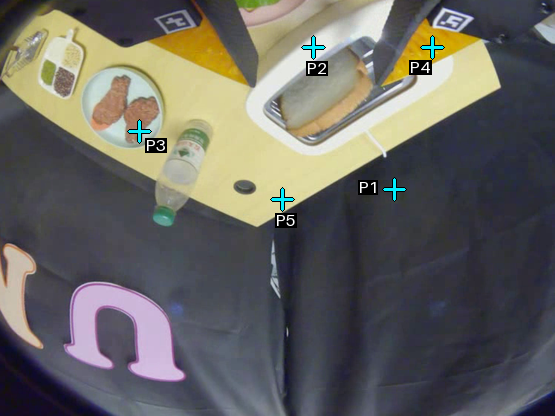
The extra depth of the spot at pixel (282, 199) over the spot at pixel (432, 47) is 58 cm.
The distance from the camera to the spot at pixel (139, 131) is 41 cm.
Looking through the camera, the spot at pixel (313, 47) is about 16 cm away.
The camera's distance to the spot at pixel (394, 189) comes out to 63 cm.
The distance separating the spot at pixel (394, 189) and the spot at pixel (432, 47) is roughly 62 cm.
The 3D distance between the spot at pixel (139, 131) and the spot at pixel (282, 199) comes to 40 cm.
